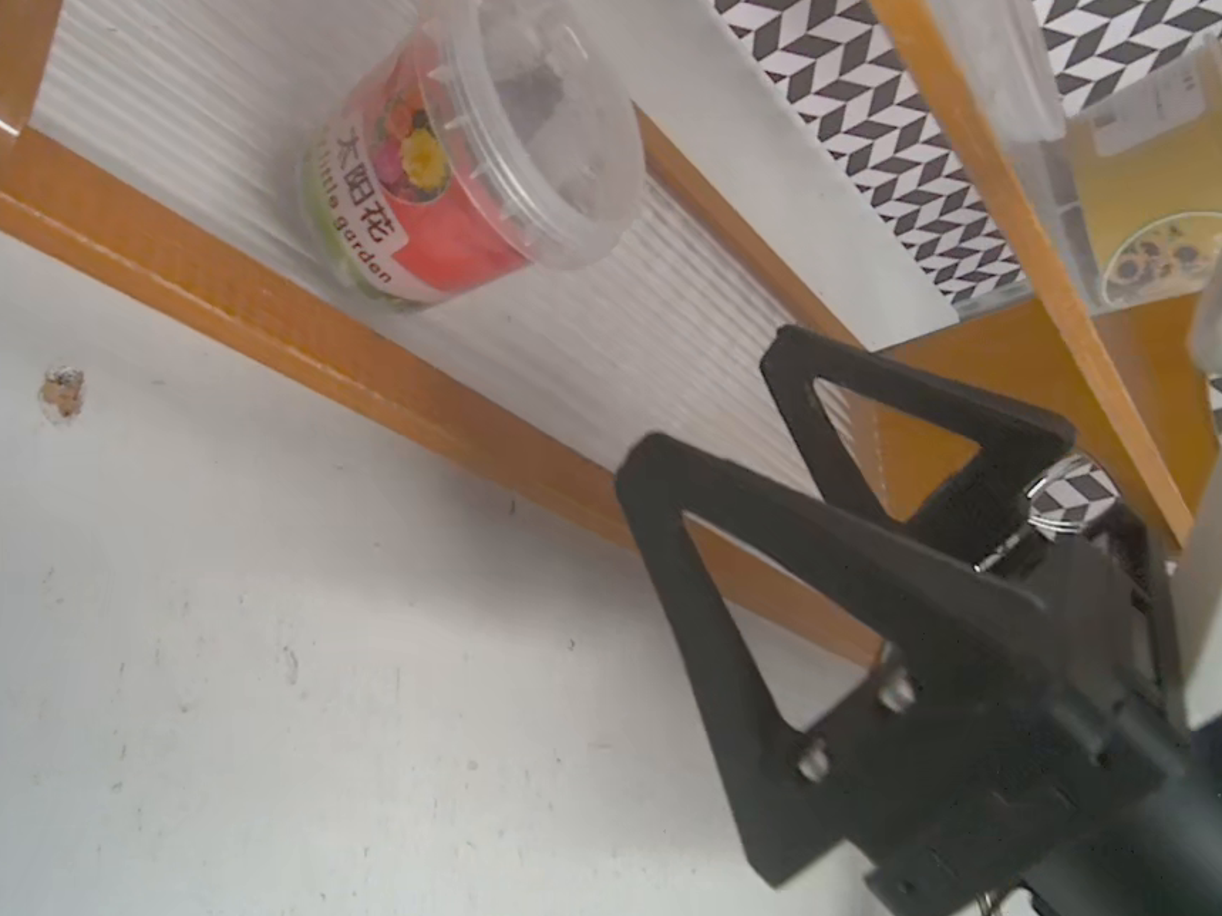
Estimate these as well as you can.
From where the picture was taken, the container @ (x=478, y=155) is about 20.5cm away.
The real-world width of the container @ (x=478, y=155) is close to 6.9cm.
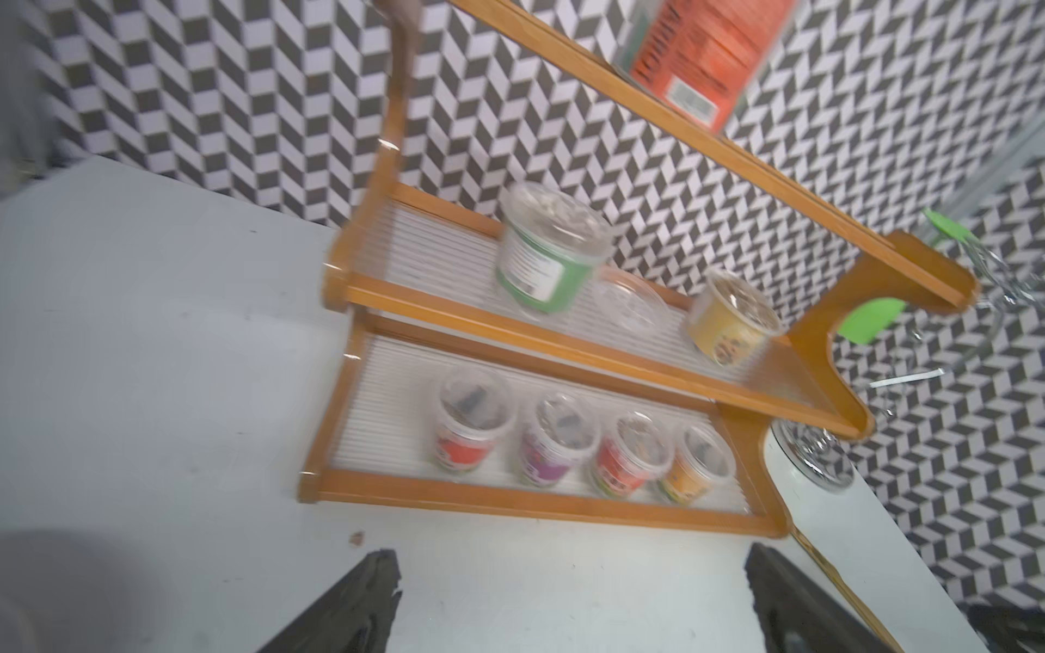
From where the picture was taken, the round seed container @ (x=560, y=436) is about 31.0cm away.
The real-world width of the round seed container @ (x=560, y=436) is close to 7.7cm.
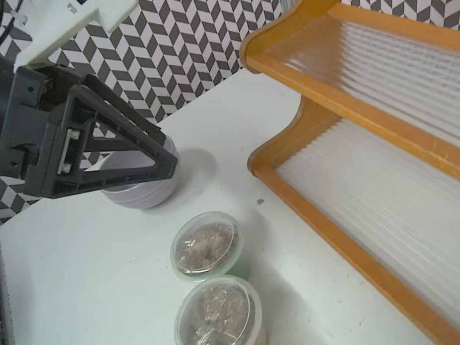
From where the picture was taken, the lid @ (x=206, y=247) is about 34.6cm away.
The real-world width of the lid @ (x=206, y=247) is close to 7.4cm.
